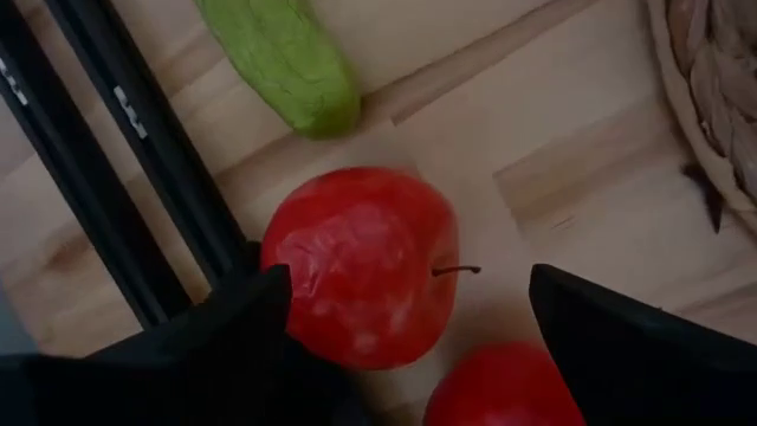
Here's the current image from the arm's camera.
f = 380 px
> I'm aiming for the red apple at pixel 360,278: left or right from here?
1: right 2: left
2
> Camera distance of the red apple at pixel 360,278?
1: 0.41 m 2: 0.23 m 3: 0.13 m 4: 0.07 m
3
